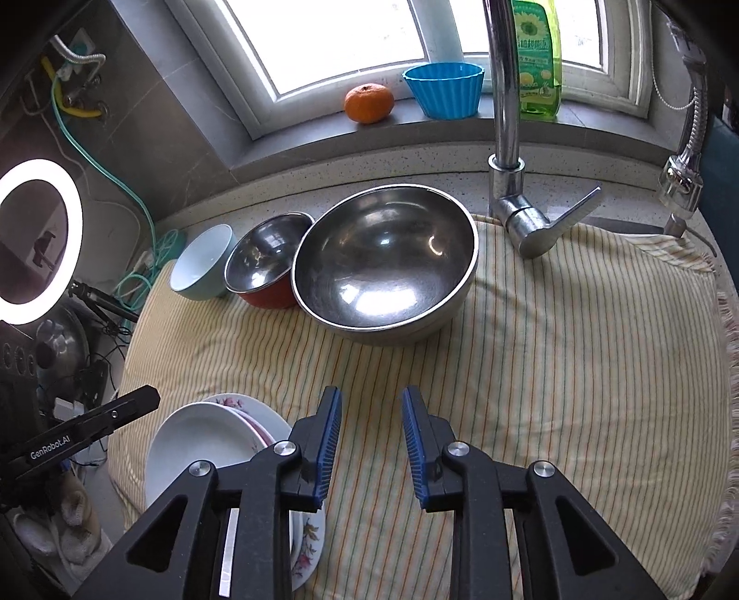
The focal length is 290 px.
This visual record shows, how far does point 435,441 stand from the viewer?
84mm

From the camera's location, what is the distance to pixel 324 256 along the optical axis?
0.812 ft

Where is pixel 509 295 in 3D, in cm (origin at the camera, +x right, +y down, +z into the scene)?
(12.1, -2.3, 23.1)

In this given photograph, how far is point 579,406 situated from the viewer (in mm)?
174

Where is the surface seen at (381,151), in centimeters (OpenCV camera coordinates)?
(1.6, -24.9, 36.8)

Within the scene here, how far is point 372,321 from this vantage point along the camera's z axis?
231mm

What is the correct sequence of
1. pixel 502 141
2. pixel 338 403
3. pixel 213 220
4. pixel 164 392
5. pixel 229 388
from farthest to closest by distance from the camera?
pixel 213 220 > pixel 164 392 > pixel 229 388 > pixel 502 141 > pixel 338 403

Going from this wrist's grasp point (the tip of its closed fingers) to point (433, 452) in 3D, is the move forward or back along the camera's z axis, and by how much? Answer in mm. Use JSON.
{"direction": "back", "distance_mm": 51}

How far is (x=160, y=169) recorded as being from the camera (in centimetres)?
41.2

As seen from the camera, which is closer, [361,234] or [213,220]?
[361,234]

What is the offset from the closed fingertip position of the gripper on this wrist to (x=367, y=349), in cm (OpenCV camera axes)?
(-0.4, -1.1, 11.9)

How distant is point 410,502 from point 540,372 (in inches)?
5.67

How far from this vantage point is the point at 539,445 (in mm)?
173

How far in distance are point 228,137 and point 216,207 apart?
153 mm

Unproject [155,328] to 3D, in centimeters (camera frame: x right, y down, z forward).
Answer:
(-35.4, 1.2, 37.2)

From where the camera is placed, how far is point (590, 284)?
209 millimetres

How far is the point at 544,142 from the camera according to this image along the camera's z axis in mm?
292

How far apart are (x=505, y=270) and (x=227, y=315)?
313 mm

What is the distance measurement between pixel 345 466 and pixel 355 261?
17.7 centimetres

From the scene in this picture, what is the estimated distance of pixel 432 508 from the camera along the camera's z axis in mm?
66

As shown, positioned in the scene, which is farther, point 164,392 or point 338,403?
point 164,392

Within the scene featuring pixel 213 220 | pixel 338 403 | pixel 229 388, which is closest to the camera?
pixel 338 403

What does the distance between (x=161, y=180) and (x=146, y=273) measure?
0.690 feet

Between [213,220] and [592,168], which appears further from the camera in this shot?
[213,220]

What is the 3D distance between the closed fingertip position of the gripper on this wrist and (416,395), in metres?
0.03

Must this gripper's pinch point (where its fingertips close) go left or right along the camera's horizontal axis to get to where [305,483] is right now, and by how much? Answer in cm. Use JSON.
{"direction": "left", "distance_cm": 1.9}

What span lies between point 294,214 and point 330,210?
0.07 metres
